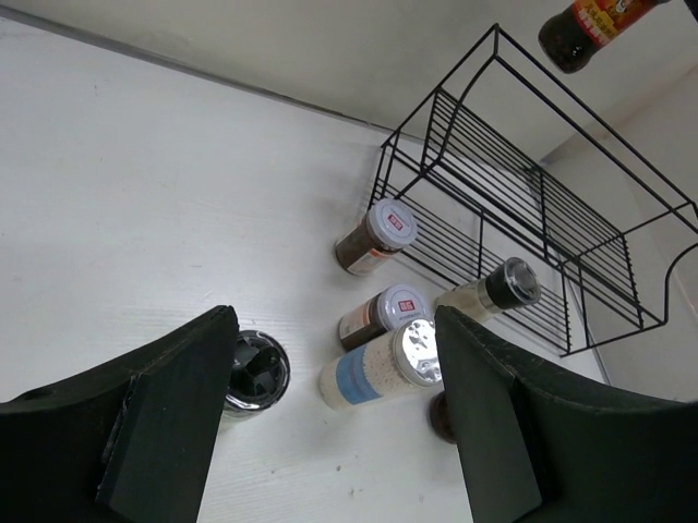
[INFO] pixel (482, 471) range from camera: 99 mm
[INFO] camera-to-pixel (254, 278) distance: 471 mm
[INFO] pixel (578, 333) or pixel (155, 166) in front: pixel (155, 166)
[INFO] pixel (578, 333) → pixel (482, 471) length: 776 mm
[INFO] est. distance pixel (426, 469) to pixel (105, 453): 474 mm
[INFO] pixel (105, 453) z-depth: 68 mm
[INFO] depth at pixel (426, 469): 480 mm
